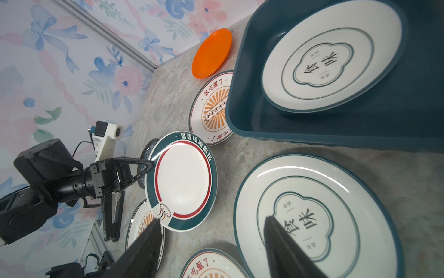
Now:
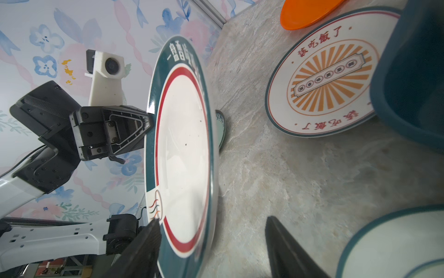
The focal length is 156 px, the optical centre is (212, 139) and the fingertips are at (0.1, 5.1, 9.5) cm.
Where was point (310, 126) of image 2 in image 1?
[215, 138]
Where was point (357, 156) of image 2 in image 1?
[237, 150]
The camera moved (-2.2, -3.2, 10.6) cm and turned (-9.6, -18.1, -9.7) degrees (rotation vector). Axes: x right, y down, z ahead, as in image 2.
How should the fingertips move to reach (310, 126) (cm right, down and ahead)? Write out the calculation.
Same point in image 1: (215, 138)
Lens distortion: small
Without the rotation = (215, 138) rotated by (9.6, 18.1, 9.7) degrees = (269, 116)
Shift in x = 269 - 310 = -41 px
Pixels from centre = 269 - 212 = 57 px
Depth = (focal length × move right - pixels from centre × move ahead) / shift = (156 × (-2.2) - 57 × 10.6) / (-41) = (-343.2 - 604.2) / (-41) = -947.4 / (-41) = 23.1 cm
Right of the camera ≈ 14.7 cm
Down from the camera ≈ -1.8 cm
Offset = (right, down, depth) - fingertips = (14.7, -1.8, 23.1) - (0.1, 5.1, 9.5) = (14.6, -6.9, 13.6) cm
Between the fingers? no
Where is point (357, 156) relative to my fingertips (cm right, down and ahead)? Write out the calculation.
Same point in image 1: (237, 150)
Lens distortion: small
Without the rotation = (237, 150) rotated by (9.6, 18.1, 9.7) degrees = (292, 132)
Shift in x = 292 - 357 = -65 px
Pixels from centre = 292 - 212 = 80 px
Depth = (focal length × move right - pixels from centre × move ahead) / shift = (156 × (-2.2) - 80 × 10.6) / (-65) = (-343.2 - 848) / (-65) = -1191.2 / (-65) = 18.3 cm
Right of the camera ≈ 17.2 cm
Down from the camera ≈ 1.9 cm
Offset = (right, down, depth) - fingertips = (17.2, 1.9, 18.3) - (0.1, 5.1, 9.5) = (17.1, -3.2, 8.8) cm
Between the fingers? no
